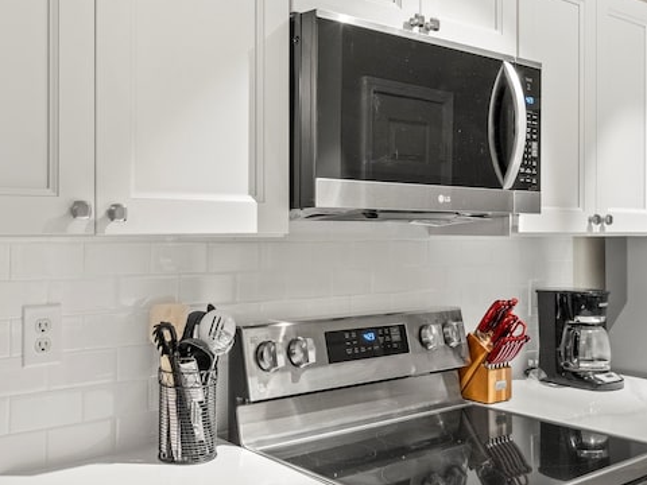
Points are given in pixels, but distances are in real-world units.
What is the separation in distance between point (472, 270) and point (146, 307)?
1.11 meters

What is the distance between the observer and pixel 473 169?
1734mm

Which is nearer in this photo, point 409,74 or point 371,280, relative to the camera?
point 409,74

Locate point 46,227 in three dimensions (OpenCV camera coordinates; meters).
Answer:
(-0.45, -0.03, 1.21)

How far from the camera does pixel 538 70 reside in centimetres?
192

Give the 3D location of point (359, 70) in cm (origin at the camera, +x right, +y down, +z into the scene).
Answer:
(7, -35, 154)

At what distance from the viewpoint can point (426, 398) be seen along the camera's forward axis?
2106mm

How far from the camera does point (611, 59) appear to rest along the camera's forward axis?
2288 mm

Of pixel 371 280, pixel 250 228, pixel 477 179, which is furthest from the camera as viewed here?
pixel 371 280

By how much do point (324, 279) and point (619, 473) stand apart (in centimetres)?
85

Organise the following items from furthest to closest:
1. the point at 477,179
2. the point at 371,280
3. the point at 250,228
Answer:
1. the point at 371,280
2. the point at 477,179
3. the point at 250,228

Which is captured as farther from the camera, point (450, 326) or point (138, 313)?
point (450, 326)

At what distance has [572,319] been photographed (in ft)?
7.97

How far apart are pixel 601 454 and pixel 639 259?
1179 mm

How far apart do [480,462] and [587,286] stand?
132 cm

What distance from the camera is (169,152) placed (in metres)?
1.36

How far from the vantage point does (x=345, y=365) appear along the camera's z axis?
6.29 feet

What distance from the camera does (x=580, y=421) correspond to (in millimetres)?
1991

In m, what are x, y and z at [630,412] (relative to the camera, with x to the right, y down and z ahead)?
(0.86, 0.48, 2.09)

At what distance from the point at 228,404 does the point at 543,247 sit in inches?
52.7

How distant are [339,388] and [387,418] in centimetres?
20

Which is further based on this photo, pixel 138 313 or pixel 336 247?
pixel 336 247

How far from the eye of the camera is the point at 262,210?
4.86 feet
